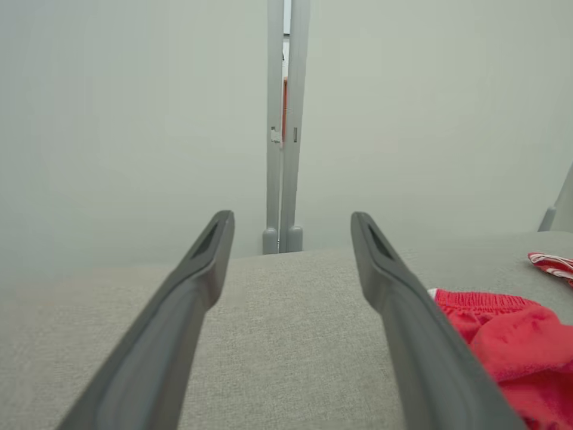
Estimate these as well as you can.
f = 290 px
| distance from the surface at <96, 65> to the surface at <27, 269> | 0.501 meters |
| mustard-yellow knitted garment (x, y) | mustard-yellow knitted garment not visible |
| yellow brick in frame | no |
